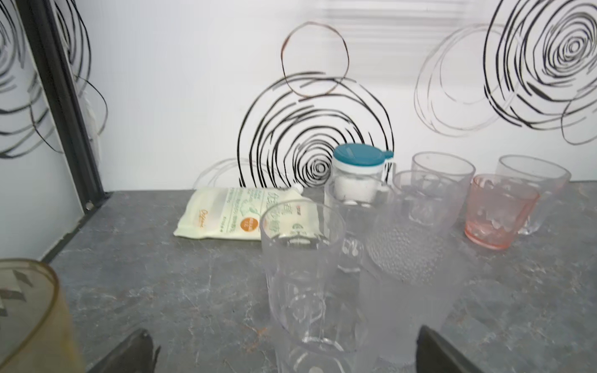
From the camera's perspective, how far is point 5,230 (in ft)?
1.148

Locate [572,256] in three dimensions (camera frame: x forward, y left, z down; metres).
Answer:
(0.401, -0.369, 0.088)

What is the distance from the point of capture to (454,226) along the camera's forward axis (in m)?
0.449

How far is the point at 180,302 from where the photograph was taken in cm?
29.8

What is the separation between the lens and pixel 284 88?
515 millimetres

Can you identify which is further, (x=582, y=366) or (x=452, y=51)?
(x=452, y=51)

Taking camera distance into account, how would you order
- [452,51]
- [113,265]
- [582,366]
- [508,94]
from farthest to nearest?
[508,94] > [452,51] > [113,265] > [582,366]

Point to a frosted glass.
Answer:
[404, 273]

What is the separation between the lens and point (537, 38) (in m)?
0.528

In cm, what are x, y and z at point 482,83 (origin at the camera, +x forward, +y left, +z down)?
(55.3, -35.0, -18.5)

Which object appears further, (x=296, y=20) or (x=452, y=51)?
(x=452, y=51)

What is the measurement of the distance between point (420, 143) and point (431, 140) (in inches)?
0.86

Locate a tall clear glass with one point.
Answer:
[310,317]

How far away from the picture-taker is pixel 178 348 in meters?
0.257

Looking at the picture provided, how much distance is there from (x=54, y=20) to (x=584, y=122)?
0.981 metres

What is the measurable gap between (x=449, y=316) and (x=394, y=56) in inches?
15.95

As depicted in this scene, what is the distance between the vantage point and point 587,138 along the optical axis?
62.1 centimetres

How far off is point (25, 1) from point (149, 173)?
28.8cm

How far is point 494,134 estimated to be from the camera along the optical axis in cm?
59.7
